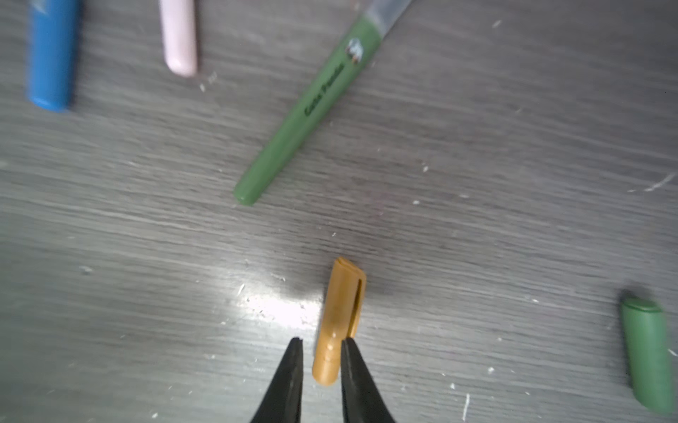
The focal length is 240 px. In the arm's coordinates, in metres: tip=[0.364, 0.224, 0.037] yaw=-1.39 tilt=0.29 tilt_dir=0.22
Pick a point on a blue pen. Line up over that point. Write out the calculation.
Blue pen: at (55, 15)
Going straight down, the gripper lands at: (328, 329)
Gap right in the image ≈ -0.103 m
Gap up in the image ≈ 0.120 m
Image right, in the arm's axes = (cos(yaw), sin(yaw)) = (cos(-1.39), sin(-1.39)) = (0.180, -0.984)
Image up, in the arm's axes = (-sin(yaw), cos(yaw)) = (0.984, 0.180)
Move = gap right * image right + gap up * image up = -0.103 * (0.180, -0.984) + 0.120 * (0.984, 0.180) = (0.100, 0.123) m
Target = tip + move = (0.364, 0.224) + (0.100, 0.123) = (0.464, 0.347) m
Distance to move = sqrt(0.100^2 + 0.123^2) = 0.159 m
Lined up before the move (within 0.02 m)? 0.159 >= 0.02, so no
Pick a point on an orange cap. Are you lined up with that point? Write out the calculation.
Orange cap: at (342, 301)
Going straight down, the gripper lands at: (328, 329)
Gap right in the image ≈ 0.006 m
Gap up in the image ≈ 0.012 m
Image right, in the arm's axes = (cos(yaw), sin(yaw)) = (cos(-1.39), sin(-1.39)) = (0.180, -0.984)
Image up, in the arm's axes = (-sin(yaw), cos(yaw)) = (0.984, 0.180)
Move = gap right * image right + gap up * image up = 0.006 * (0.180, -0.984) + 0.012 * (0.984, 0.180) = (0.013, -0.004) m
Target = tip + move = (0.364, 0.224) + (0.013, -0.004) = (0.377, 0.220) m
Distance to move = sqrt(0.013^2 + (-0.004)^2) = 0.014 m
Lined up (within 0.02 m)? 0.014 < 0.02, so yes
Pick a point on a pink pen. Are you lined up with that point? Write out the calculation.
Pink pen: at (182, 59)
Going straight down, the gripper lands at: (328, 329)
Gap right in the image ≈ -0.057 m
Gap up in the image ≈ 0.105 m
Image right, in the arm's axes = (cos(yaw), sin(yaw)) = (cos(-1.39), sin(-1.39)) = (0.180, -0.984)
Image up, in the arm's axes = (-sin(yaw), cos(yaw)) = (0.984, 0.180)
Move = gap right * image right + gap up * image up = -0.057 * (0.180, -0.984) + 0.105 * (0.984, 0.180) = (0.093, 0.075) m
Target = tip + move = (0.364, 0.224) + (0.093, 0.075) = (0.457, 0.299) m
Distance to move = sqrt(0.093^2 + 0.075^2) = 0.119 m
Lined up (within 0.02 m)? 0.119 >= 0.02, so no
